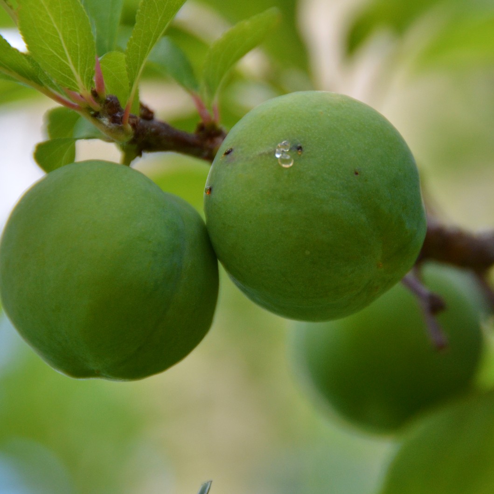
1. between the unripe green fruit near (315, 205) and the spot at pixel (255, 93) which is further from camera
In terms of distance to the camera, between the unripe green fruit near (315, 205) and the spot at pixel (255, 93) the larger belongs to the spot at pixel (255, 93).
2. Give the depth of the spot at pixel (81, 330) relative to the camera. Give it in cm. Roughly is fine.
From where the picture was taken, the spot at pixel (81, 330) is about 17 cm away.
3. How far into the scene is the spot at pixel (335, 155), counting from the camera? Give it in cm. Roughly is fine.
The spot at pixel (335, 155) is at a depth of 16 cm.
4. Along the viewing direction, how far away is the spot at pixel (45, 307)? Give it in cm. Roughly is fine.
The spot at pixel (45, 307) has a depth from the camera of 17 cm.
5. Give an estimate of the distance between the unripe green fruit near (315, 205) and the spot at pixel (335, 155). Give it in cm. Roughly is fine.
Measured point to point, the unripe green fruit near (315, 205) and the spot at pixel (335, 155) are 1 cm apart.
